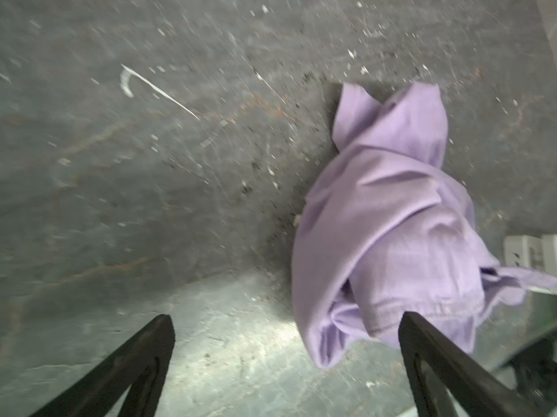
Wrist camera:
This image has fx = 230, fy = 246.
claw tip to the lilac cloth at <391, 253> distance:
8cm.
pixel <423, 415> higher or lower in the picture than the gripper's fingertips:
Lower.
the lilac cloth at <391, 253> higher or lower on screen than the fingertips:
Higher.
